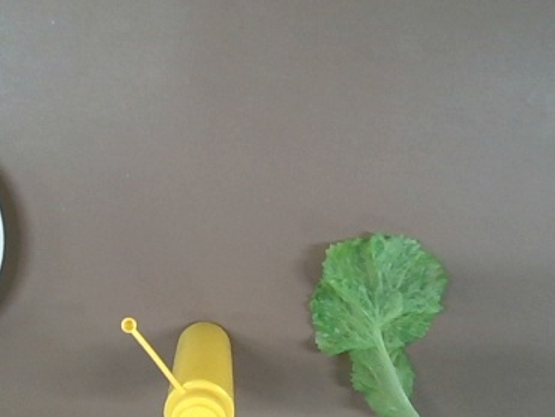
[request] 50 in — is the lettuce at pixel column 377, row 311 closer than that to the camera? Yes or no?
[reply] yes
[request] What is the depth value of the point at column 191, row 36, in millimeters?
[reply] 490 mm or so.
